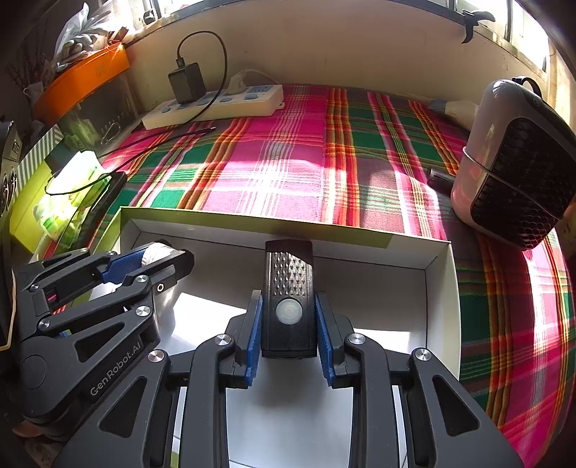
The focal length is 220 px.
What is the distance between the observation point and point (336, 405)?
9.5cm

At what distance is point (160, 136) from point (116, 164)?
88 mm

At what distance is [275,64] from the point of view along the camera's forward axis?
31.0 centimetres

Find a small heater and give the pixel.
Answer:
[518, 173]

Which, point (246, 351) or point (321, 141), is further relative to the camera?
point (321, 141)

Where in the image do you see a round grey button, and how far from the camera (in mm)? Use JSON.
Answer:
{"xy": [289, 311], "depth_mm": 104}

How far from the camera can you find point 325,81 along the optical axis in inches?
12.83

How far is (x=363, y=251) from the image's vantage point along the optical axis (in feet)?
0.425

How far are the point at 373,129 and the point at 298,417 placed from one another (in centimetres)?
29.4

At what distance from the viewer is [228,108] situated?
0.266 meters

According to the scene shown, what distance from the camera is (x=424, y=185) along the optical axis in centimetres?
17.3

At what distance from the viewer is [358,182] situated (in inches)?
7.23

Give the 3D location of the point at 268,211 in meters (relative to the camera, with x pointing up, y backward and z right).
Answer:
(0.024, -0.173, -0.014)

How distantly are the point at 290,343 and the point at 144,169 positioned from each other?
275 mm

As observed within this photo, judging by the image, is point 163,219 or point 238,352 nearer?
point 238,352

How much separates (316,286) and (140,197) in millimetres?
209

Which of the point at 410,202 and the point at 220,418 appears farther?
the point at 410,202

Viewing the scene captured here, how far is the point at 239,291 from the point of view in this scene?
0.450ft

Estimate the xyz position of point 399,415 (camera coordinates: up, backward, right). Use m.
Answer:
(-0.100, -0.085, 0.065)
